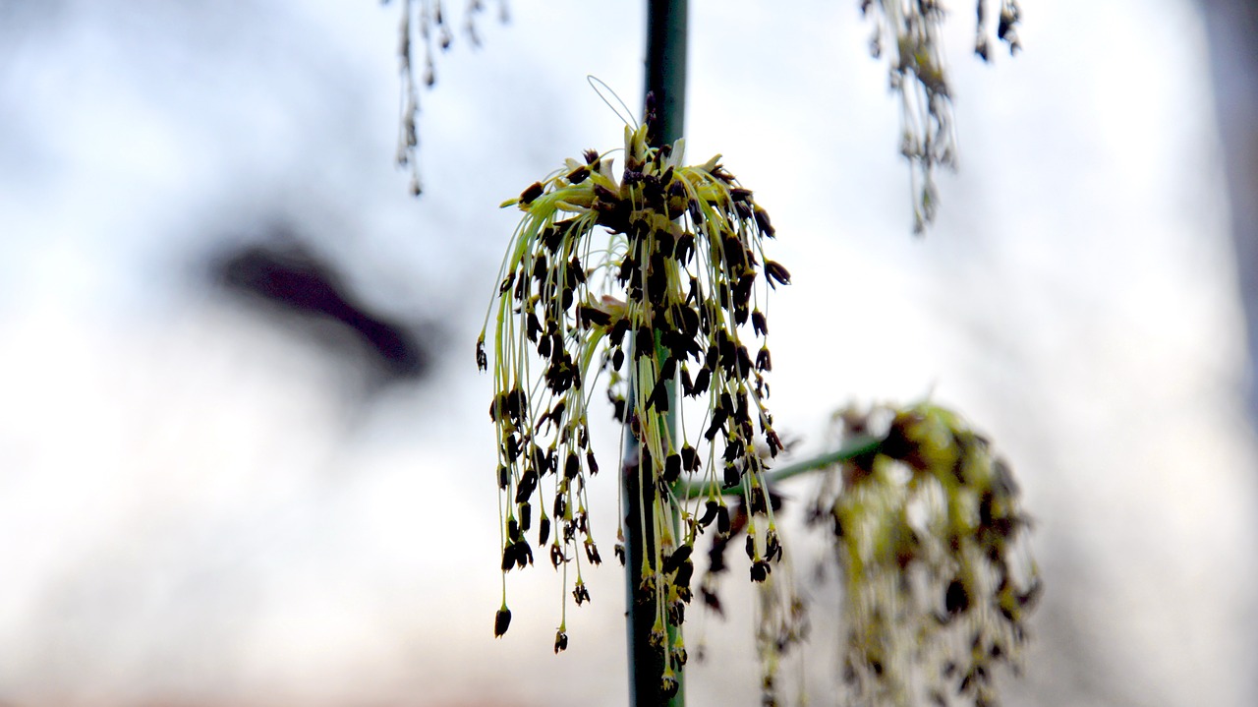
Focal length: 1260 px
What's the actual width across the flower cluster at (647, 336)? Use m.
About 0.029 m
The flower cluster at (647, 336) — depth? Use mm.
About 123 mm
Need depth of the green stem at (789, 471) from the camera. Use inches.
About 5.6 in
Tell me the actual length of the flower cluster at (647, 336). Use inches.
About 2.2 in
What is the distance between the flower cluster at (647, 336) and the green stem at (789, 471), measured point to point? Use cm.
About 2.9 cm
